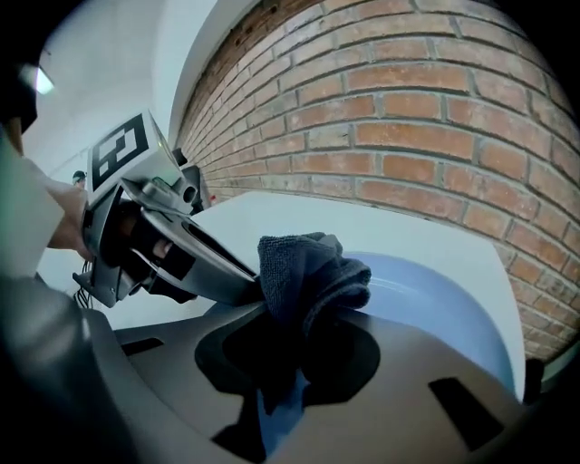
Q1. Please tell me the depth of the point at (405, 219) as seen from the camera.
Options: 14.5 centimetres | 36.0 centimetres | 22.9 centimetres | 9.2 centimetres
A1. 22.9 centimetres

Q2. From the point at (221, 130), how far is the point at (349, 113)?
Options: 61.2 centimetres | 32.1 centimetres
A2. 61.2 centimetres

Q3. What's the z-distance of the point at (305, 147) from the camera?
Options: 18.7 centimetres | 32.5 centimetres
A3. 32.5 centimetres

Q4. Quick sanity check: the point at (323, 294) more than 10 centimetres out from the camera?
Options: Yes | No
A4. No

